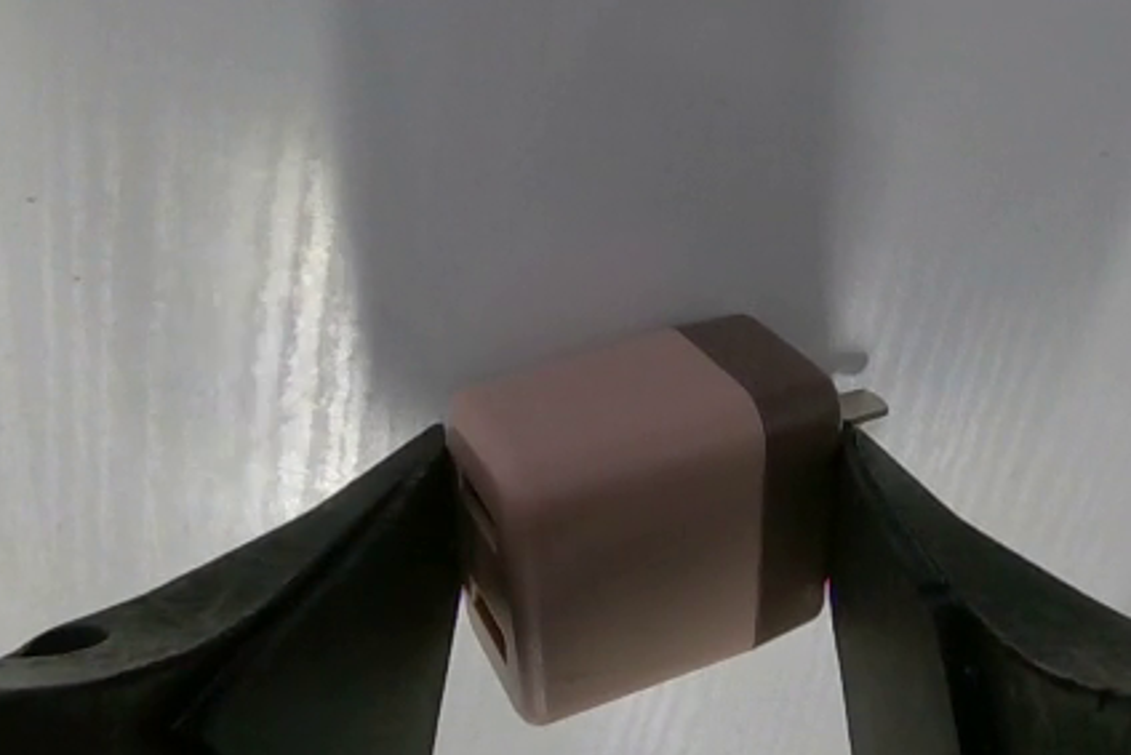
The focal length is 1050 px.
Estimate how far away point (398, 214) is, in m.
0.14
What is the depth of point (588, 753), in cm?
18.6
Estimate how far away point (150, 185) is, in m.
0.13
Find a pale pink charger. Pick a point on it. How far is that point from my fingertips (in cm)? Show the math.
Where the fingertips would meet: at (645, 453), depth ≈ 14.9 cm
Pale pink charger: at (641, 518), depth ≈ 12.4 cm
Forward = object depth − fingertip depth = 12.4 − 14.9 = -2.5 cm
Right of the fingertips ≈ 0.0 cm
Down from the fingertips ≈ 0.5 cm
Distance = √(forward² + right² + down²) = √((-2.5)² + 0.0² + 0.5²) = 2.5 cm
